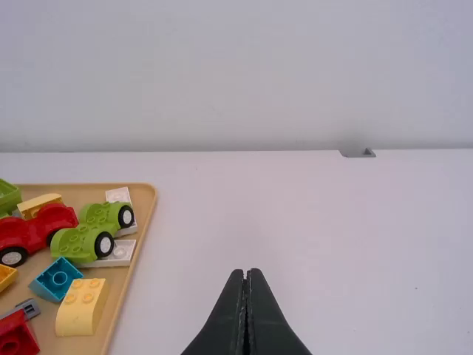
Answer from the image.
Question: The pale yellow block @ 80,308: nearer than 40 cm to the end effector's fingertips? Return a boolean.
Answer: true

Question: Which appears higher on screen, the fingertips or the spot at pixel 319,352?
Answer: the fingertips

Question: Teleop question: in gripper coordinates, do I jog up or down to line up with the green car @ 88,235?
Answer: down

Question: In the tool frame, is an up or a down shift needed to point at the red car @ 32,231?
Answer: down

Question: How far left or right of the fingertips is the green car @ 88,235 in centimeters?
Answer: left 16.7 cm

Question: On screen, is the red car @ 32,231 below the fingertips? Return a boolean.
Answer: false

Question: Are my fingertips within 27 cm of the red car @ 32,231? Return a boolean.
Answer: false

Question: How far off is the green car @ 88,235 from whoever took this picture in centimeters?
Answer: 30.8 cm

